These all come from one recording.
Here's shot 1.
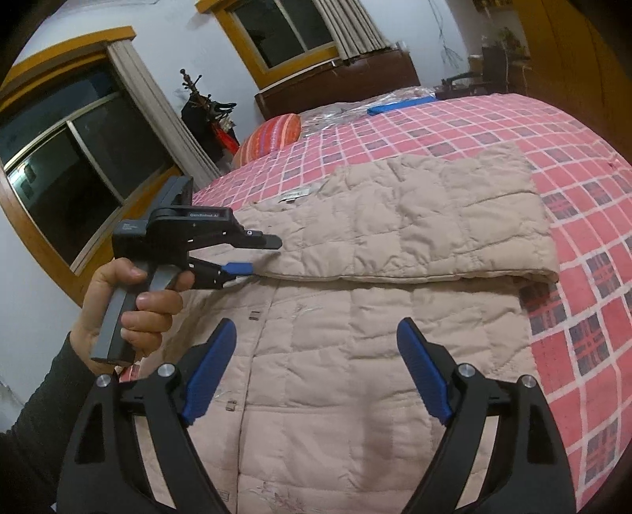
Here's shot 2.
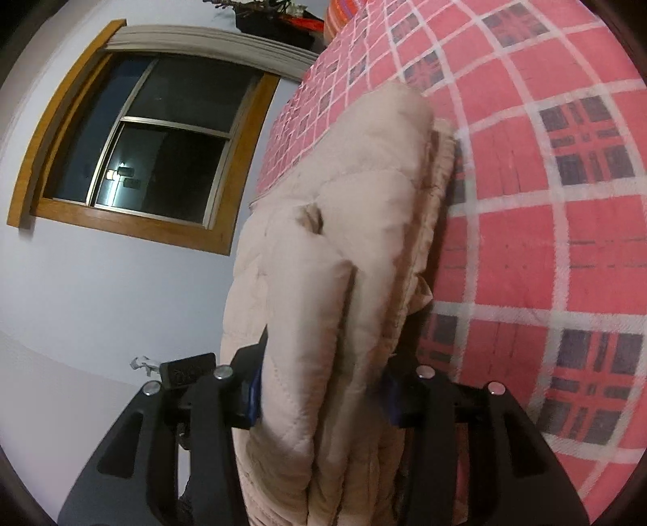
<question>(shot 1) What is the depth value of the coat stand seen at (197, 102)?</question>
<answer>As far as I can tell, the coat stand seen at (197, 102) is 1822 mm from the camera.</answer>
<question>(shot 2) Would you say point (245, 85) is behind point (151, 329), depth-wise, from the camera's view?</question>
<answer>Yes</answer>
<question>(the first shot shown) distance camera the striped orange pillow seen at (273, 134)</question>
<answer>From the lens, the striped orange pillow seen at (273, 134) is about 1421 mm away.</answer>
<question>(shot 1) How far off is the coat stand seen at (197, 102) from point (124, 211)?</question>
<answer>The Euclidean distance from point (124, 211) to the coat stand seen at (197, 102) measures 1310 mm.</answer>
